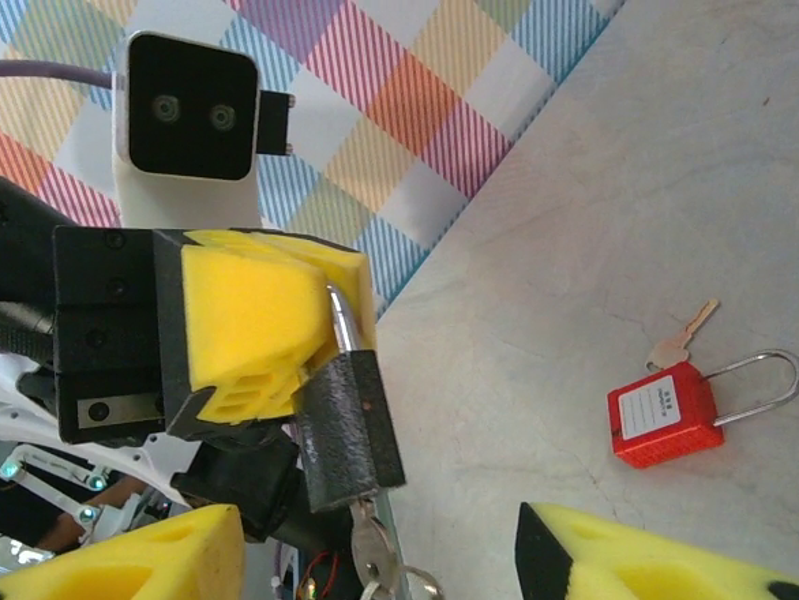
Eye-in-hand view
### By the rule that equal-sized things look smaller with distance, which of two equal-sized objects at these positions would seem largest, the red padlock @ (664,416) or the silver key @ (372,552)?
the silver key

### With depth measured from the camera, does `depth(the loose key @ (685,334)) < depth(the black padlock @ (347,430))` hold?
no

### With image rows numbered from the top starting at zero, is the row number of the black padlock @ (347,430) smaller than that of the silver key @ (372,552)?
yes

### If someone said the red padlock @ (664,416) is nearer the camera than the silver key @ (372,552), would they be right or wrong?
wrong

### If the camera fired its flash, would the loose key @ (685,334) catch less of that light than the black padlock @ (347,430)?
yes

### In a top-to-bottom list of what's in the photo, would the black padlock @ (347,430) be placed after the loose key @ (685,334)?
yes

